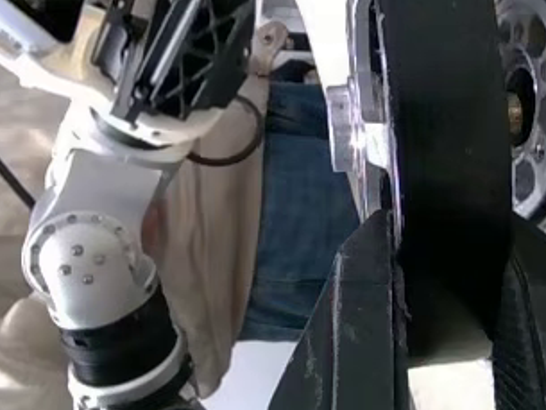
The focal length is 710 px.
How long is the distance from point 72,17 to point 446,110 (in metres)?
0.232

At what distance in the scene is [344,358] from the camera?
70mm

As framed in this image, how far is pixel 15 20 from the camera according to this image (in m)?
0.264

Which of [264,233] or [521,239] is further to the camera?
[264,233]

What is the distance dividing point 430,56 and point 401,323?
0.029 m

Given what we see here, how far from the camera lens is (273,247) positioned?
2.948ft

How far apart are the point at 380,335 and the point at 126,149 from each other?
0.926 ft

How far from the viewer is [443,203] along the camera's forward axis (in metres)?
0.076

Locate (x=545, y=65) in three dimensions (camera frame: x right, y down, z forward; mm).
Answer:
(47, -24, 117)

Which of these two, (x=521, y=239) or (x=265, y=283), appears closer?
(x=521, y=239)

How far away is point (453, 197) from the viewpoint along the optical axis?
0.249 ft

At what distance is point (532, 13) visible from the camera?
0.117m

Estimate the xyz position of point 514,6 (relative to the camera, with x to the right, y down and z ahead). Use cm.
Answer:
(4.5, -3.7, 12.4)

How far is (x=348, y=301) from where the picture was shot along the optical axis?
7.5 centimetres

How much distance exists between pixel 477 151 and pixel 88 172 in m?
0.288

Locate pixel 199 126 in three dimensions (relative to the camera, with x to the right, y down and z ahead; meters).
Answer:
(-0.030, -0.033, 0.294)

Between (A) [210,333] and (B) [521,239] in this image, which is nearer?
(B) [521,239]

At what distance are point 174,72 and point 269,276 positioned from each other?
0.665m

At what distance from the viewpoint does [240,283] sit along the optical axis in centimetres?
90.4

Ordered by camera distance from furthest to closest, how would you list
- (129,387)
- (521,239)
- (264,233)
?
(264,233) > (129,387) > (521,239)

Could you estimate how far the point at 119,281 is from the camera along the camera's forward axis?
0.369 meters

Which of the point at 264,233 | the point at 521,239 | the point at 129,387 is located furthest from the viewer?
the point at 264,233

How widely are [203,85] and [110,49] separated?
0.143 ft
